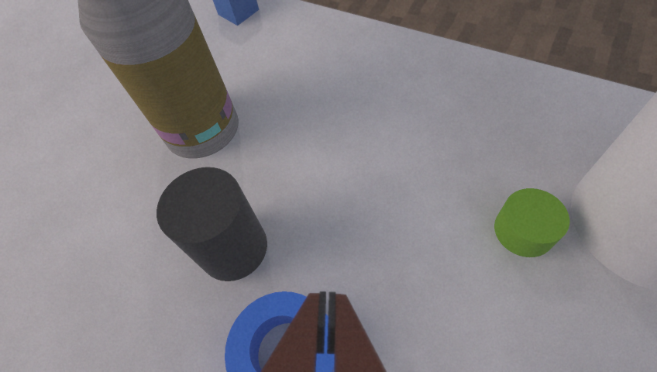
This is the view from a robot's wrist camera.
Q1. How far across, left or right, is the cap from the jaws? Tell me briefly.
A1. Looks like 113 millimetres right.

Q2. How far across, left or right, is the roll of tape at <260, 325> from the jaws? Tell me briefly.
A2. Looks like 37 millimetres left.

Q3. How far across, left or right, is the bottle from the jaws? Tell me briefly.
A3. Looks like 95 millimetres left.

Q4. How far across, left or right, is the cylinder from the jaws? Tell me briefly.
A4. Looks like 58 millimetres left.

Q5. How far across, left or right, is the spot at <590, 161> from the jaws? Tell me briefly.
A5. Looks like 172 millimetres right.

